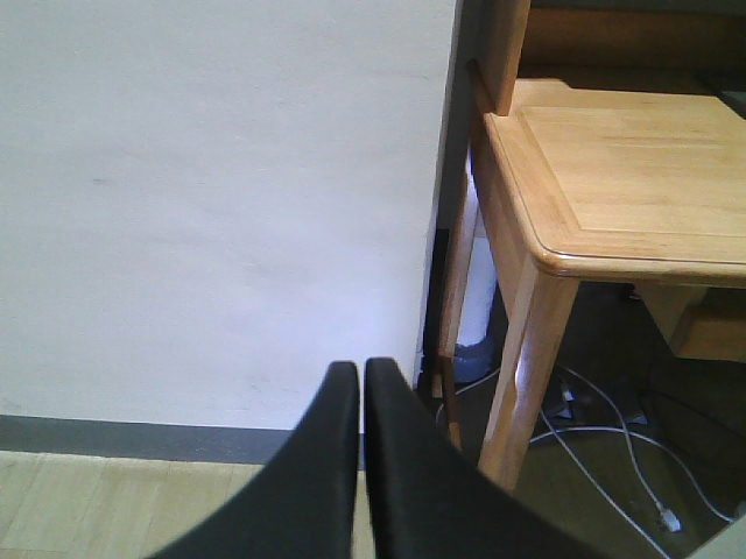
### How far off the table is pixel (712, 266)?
0 millimeters

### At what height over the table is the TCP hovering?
182 millimeters

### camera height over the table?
277 millimeters

